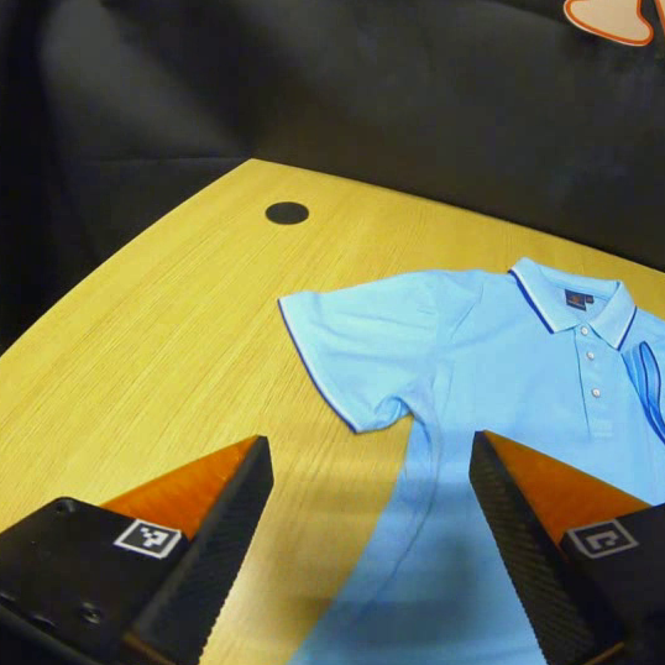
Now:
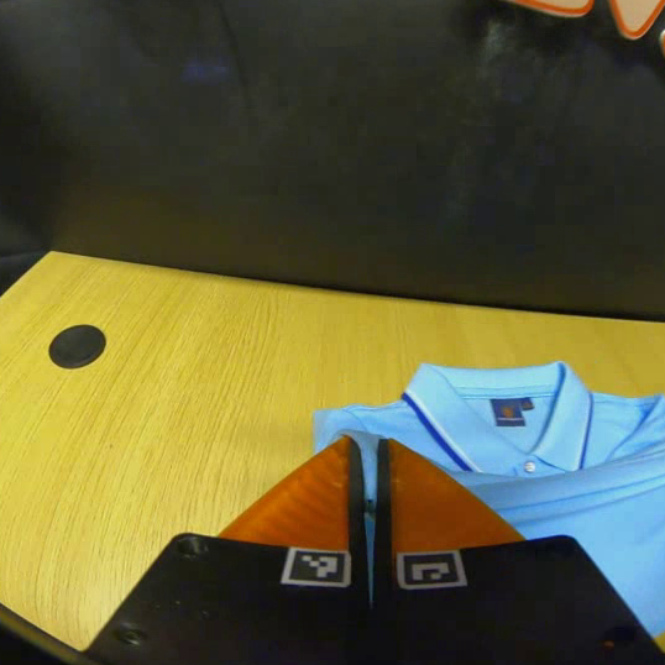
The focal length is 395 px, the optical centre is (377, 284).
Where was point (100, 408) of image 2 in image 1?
[307, 247]
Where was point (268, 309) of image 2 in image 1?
[422, 212]
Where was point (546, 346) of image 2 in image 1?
[612, 272]
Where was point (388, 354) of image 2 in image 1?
[501, 252]
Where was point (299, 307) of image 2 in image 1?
[443, 214]
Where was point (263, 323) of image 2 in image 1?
[419, 219]
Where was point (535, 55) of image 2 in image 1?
[613, 67]
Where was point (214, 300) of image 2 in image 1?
[385, 203]
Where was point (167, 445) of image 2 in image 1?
[354, 271]
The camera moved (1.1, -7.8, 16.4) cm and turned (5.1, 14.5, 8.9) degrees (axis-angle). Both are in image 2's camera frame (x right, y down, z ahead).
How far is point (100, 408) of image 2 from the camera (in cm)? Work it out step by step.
Same point in image 1: (307, 247)
Lens distortion: too large to triangulate
Depth by eye ≈ 19.8 cm
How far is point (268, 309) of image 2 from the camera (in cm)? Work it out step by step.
Same point in image 1: (422, 212)
Lens distortion: too large to triangulate
Depth by eye ≈ 31.4 cm
